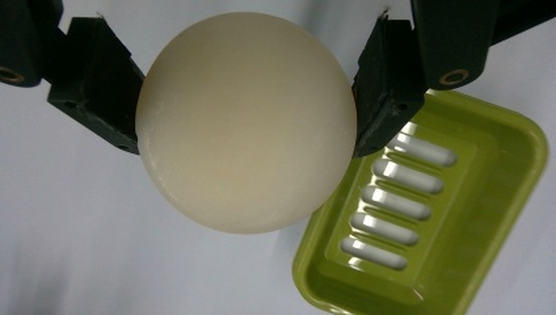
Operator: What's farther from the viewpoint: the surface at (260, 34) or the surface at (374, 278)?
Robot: the surface at (374, 278)
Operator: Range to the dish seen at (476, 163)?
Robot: 160 millimeters
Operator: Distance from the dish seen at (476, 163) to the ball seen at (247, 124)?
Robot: 148 millimeters
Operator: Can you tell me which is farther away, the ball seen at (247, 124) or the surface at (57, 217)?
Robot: the surface at (57, 217)
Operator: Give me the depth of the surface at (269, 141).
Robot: 75 millimeters
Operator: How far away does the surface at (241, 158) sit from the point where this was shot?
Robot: 75 millimeters
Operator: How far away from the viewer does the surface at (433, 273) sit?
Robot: 167 millimeters
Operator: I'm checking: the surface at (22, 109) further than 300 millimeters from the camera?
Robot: nope
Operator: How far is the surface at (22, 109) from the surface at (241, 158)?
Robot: 205 millimeters
